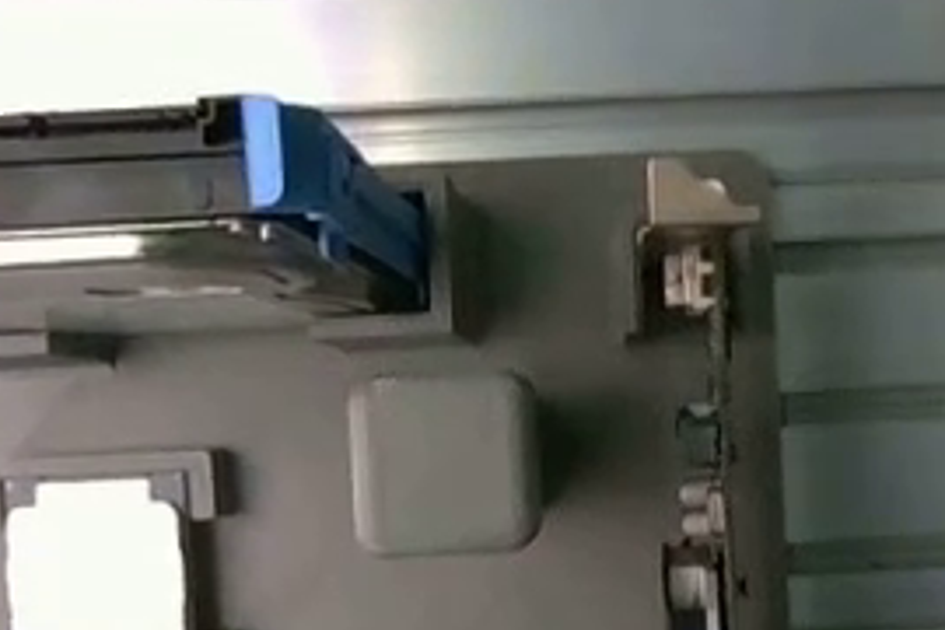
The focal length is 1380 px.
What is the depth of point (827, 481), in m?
0.364
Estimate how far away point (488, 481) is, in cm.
21.7
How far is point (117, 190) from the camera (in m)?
0.206
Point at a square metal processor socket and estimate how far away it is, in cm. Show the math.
Location: (103, 530)
Edges: (4, 584), (193, 575)
Span in the image = sqrt((193 - 4)^2 + (584 - 575)^2) = 189 px
True span ≈ 4.7 cm
Distance = focal length * true span / span in the image = 1380 * 4.7 / 189 = 34.3 cm
